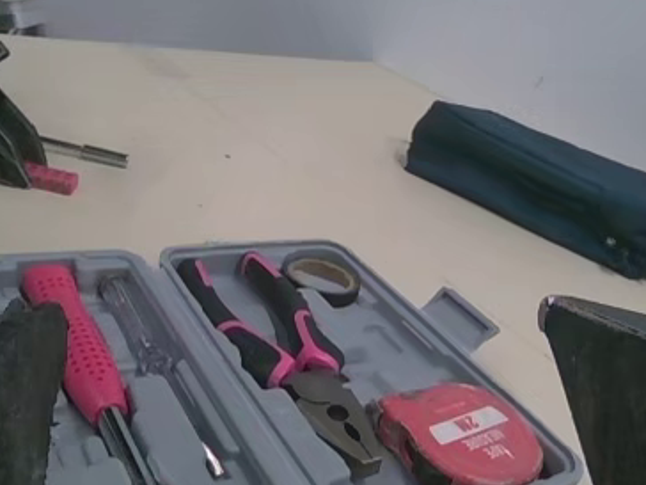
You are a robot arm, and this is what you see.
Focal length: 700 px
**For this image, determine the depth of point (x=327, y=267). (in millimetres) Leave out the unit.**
417

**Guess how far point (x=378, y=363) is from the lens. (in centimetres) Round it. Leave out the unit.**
34

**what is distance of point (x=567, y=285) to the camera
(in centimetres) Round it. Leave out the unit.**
53

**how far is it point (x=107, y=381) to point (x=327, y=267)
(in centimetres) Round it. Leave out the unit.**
18

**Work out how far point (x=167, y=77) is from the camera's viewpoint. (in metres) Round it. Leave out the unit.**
0.73

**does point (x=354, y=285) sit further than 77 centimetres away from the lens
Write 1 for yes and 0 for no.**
0

